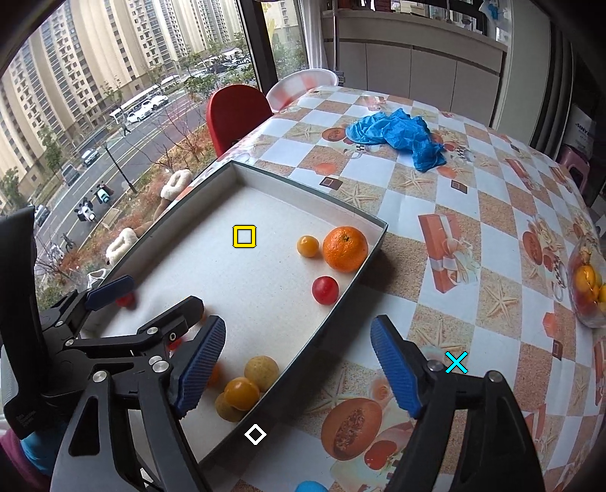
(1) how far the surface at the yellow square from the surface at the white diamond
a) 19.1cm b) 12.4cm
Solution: a) 19.1cm
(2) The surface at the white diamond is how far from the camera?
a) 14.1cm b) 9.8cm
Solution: a) 14.1cm
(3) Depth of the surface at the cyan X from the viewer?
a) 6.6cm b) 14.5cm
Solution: b) 14.5cm
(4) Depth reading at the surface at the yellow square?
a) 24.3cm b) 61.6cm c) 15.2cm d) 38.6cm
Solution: a) 24.3cm
